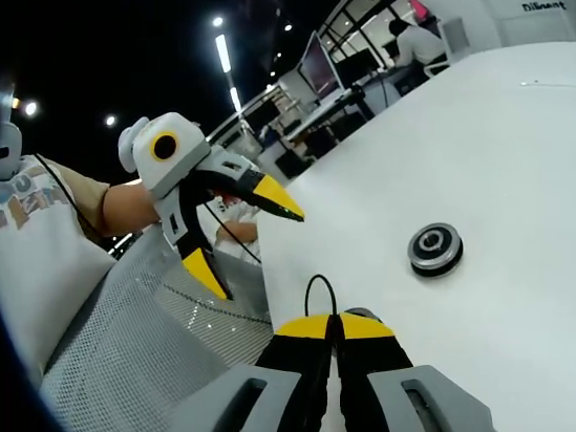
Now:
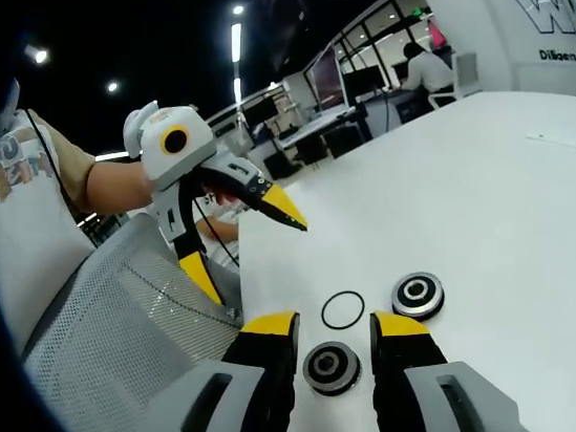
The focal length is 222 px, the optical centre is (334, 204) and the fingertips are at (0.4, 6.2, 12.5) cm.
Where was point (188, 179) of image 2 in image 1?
[186, 184]
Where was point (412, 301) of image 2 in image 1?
[429, 252]
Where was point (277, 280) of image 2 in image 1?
[292, 269]
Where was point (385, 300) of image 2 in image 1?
[403, 259]
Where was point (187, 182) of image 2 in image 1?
[186, 187]
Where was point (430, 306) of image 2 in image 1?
[449, 255]
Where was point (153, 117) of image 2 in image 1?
[143, 130]
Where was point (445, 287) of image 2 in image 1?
[460, 234]
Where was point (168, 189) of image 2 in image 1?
[168, 195]
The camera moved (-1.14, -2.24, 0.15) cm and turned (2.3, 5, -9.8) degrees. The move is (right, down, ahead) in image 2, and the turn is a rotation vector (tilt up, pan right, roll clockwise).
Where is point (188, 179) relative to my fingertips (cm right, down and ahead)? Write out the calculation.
Match in image 1: (186, 184)
Lens distortion: too large to triangulate
Depth ≈ 19.3 cm
Right of the camera ≈ -15.1 cm
Down from the camera ≈ -2.5 cm
Offset = (right, down, depth) − fingertips = (-15.1, -2.5, 19.3) − (0.4, 6.2, 12.5) = (-15.5, -8.7, 6.8) cm
Between the fingers? no
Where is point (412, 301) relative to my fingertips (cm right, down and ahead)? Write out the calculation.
Match in image 1: (429, 252)
Lens distortion: too large to triangulate
Depth ≈ 14.8 cm
Right of the camera ≈ 5.9 cm
Down from the camera ≈ 7.3 cm
Offset = (right, down, depth) − fingertips = (5.9, 7.3, 14.8) − (0.4, 6.2, 12.5) = (5.5, 1.1, 2.3) cm
Between the fingers? no
